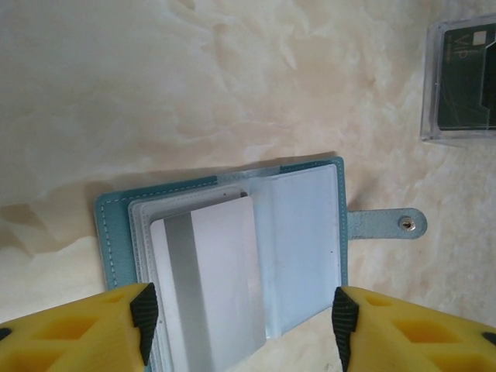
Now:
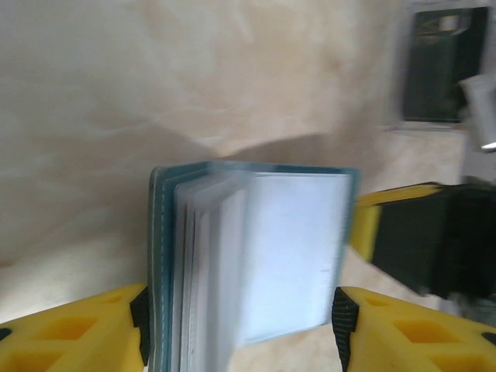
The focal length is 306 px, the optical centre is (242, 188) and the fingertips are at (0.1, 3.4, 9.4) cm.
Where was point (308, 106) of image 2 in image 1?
[346, 118]
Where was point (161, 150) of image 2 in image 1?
[226, 154]
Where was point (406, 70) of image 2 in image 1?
[440, 83]
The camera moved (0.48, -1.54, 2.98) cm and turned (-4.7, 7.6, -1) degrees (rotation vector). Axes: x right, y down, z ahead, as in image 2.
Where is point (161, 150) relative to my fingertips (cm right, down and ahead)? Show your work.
In image 1: (226, 154)
Lens distortion: small
Without the rotation = (226, 154) rotated by (4.7, -7.6, 1) degrees = (185, 127)
Shift in x = 185 - 161 = 24 px
Pixels from centre = 185 - 242 = -57 px
Depth = (focal length × move right - pixels from centre × move ahead) / shift = (306 × 0.48 - (-57) × 2.98) / 24 = (146.88 - (-169.86)) / 24 = 316.74 / 24 = 13.2 cm
Right of the camera = (x - centre x) × depth / focal length = (161 - 242) × 13.2 / 306 = -3.5 cm
Down from the camera = (y - centre y) × depth / focal length = (150 - 188) × 13.2 / 306 = -1.6 cm
Offset = (right, down, depth) - fingertips = (-3.5, -1.6, 13.2) - (0.1, 3.4, 9.4) = (-3.6, -5.0, 3.8) cm
Would closing now pinch that exact spot? no
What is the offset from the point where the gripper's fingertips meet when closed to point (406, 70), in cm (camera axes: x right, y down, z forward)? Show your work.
In image 1: (440, 83)
Lens distortion: small, but the parallax is too slight for a reliable depth
Depth by eye ≈ 26.5 cm
Right of the camera ≈ 14.4 cm
Down from the camera ≈ -10.4 cm
Offset = (right, down, depth) - fingertips = (14.4, -10.4, 26.5) - (0.1, 3.4, 9.4) = (14.3, -13.8, 17.1) cm
Would closing now pinch that exact spot? no
